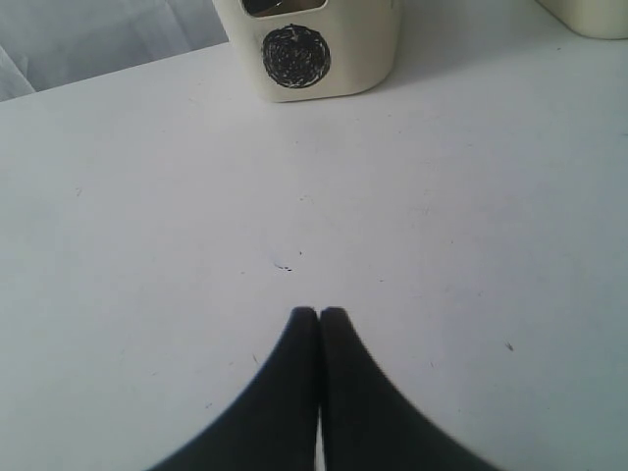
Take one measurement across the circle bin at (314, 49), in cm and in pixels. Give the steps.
Actual size ≈ 15.5 cm
Edges: (235, 51), (394, 51)
Size in pixels = 394 - 235 = 159 px
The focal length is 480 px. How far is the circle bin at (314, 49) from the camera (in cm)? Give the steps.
Distance from the camera = focal length × actual size / size in pixels = 480 × 15.5 / 159 = 46.8 cm
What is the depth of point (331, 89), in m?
0.481
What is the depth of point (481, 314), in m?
0.265
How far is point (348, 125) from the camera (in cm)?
44.8
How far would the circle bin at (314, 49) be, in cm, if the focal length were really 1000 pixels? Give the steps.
Distance from the camera = focal length × actual size / size in pixels = 1000 × 15.5 / 159 = 97.5 cm
